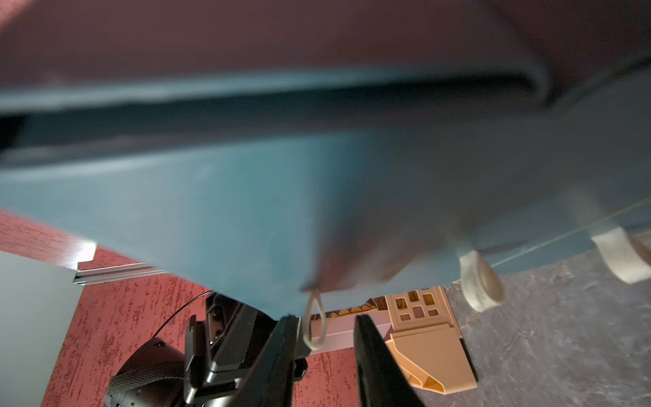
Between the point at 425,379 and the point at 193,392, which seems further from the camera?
the point at 425,379

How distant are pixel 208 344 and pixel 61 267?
2.868 feet

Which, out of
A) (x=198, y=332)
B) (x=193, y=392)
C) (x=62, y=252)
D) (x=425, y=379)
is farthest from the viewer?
(x=62, y=252)

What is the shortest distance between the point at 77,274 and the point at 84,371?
0.876 ft

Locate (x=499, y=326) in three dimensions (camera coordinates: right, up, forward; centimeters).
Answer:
(19.2, -12.7, 24.4)

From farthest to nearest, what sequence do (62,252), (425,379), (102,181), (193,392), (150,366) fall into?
1. (62,252)
2. (425,379)
3. (150,366)
4. (193,392)
5. (102,181)

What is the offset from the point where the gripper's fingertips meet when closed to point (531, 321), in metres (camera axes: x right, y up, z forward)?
(0.190, -0.052, 0.110)

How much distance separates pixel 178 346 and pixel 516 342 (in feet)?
2.538

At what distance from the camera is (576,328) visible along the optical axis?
6.68 inches

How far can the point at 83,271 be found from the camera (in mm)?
714

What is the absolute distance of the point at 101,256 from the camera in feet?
2.148

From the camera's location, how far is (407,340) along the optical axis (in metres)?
0.310

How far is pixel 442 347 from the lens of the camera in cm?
30.5

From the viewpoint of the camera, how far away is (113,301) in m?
0.707

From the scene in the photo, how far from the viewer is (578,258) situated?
0.535 ft

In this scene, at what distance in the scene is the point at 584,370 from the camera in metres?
0.168

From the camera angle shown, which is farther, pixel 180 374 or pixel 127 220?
pixel 180 374

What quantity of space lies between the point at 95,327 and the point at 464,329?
95.7cm

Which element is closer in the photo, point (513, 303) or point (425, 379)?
point (513, 303)

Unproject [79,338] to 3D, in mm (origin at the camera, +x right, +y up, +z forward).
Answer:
(-700, -379, 659)

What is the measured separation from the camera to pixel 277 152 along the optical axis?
0.039 meters

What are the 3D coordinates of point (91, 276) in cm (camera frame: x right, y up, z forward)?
(-72.8, -23.1, 72.0)

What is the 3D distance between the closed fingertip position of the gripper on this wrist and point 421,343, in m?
0.285

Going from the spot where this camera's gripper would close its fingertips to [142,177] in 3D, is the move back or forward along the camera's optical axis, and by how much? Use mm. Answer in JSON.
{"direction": "back", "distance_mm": 56}

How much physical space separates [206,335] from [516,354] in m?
0.293

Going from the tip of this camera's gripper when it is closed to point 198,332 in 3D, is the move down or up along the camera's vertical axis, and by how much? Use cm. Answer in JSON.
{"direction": "down", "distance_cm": 5.4}

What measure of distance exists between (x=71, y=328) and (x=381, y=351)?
101.7cm
